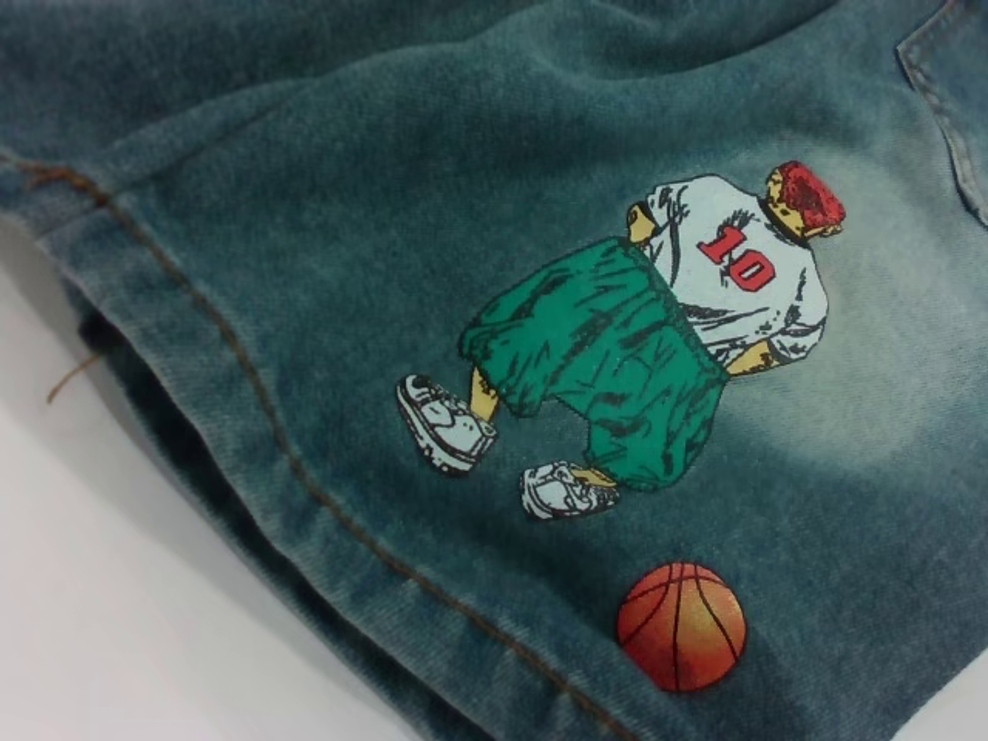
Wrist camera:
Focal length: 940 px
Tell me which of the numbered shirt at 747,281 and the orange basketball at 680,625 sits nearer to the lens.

the orange basketball

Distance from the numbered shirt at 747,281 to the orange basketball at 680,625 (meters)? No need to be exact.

0.10 meters

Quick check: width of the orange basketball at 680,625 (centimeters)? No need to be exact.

3 centimeters

